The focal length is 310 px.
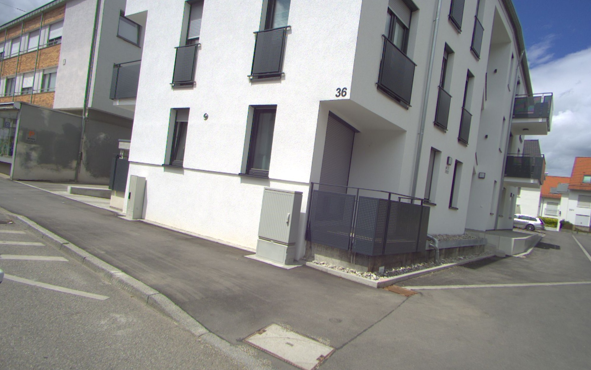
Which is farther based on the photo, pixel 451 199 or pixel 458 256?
pixel 451 199

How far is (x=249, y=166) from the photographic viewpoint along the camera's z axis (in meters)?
7.40

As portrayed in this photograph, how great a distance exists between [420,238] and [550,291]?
119 inches

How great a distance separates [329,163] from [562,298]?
5480 millimetres

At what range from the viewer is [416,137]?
26.8 ft

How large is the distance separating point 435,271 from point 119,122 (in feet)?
58.2

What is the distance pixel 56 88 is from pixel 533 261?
25.0 m

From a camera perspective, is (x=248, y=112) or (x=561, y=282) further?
(x=561, y=282)

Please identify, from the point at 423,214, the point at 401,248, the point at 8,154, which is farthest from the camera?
the point at 8,154

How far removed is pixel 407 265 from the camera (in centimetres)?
680

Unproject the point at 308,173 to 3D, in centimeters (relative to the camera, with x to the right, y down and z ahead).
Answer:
(27, -23, 633)

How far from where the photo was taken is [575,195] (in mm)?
44821

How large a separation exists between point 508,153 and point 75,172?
23.7 m

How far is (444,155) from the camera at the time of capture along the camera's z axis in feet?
31.3

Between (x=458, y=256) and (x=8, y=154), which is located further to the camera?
(x=8, y=154)

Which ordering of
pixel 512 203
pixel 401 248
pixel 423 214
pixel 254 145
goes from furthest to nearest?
pixel 512 203, pixel 254 145, pixel 423 214, pixel 401 248

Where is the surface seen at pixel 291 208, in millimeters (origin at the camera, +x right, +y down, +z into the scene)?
(-74, 438, 5915)

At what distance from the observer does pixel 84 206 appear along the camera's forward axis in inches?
398

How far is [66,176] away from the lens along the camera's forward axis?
51.7 feet

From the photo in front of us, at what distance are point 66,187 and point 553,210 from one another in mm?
73768

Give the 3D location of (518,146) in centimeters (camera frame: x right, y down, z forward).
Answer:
(1431, -236, 1998)

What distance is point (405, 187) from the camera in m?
8.02

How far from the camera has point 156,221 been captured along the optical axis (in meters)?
8.81
